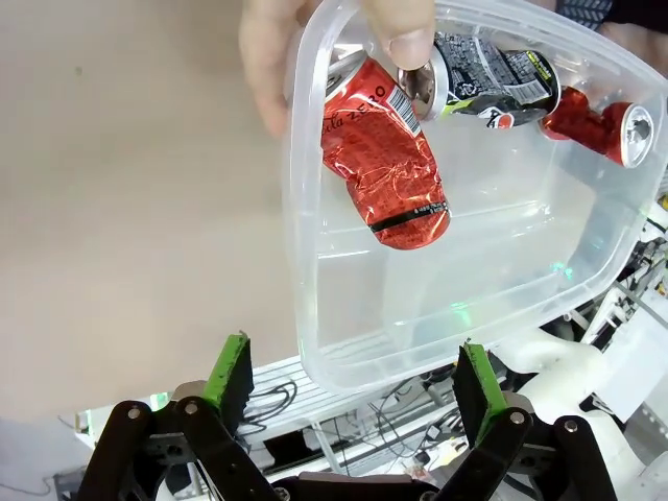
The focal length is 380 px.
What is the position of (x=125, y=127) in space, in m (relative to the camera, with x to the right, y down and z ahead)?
(-0.187, -0.115, 0.290)

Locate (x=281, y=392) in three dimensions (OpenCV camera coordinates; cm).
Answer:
(-12.2, 31.5, 82.7)

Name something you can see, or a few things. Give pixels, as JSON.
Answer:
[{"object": "black can", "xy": [491, 78]}, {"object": "crushed red can", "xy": [381, 157]}]

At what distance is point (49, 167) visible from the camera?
273mm

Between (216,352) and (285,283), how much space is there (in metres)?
0.138

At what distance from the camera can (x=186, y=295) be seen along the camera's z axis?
41.4 cm

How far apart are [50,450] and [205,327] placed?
2270 mm

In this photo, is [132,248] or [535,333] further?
[535,333]

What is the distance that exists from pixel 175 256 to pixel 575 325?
2.014m

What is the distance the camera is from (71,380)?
404 millimetres

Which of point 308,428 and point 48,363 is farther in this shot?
point 308,428

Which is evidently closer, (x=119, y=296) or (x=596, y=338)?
(x=119, y=296)

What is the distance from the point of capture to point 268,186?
1.261 feet

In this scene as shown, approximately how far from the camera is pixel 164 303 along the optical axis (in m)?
0.407

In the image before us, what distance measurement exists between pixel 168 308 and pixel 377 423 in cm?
80.9

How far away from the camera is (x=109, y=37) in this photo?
23.9 centimetres

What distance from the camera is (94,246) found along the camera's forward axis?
1.097 feet

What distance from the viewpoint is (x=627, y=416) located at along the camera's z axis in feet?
4.272
